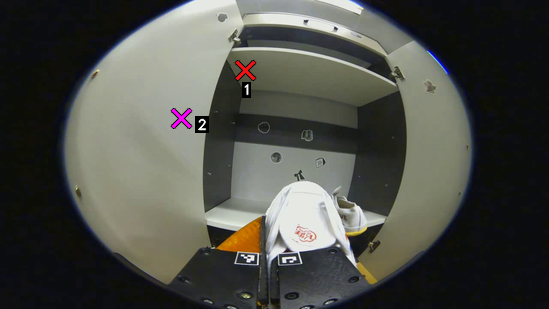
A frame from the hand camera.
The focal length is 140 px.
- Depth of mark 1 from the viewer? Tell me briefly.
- I'd say 324 mm.
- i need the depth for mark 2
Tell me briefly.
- It's roughly 154 mm from the lens.
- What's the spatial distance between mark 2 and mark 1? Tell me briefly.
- Just about 286 mm.
